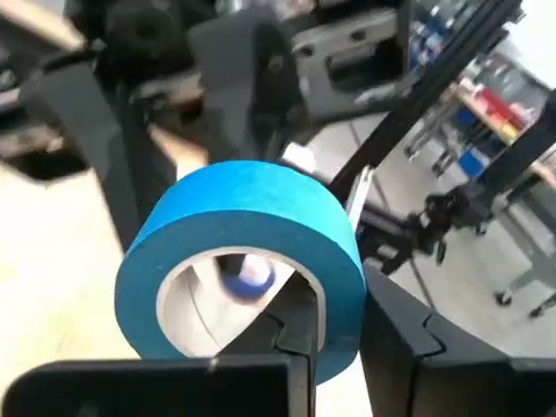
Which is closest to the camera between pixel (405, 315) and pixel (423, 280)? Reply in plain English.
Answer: Pixel (405, 315) is nearer the lens.
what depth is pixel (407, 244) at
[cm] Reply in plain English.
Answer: 74.8 centimeters.
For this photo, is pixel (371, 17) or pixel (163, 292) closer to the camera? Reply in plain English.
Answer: Pixel (163, 292), by the look of it.
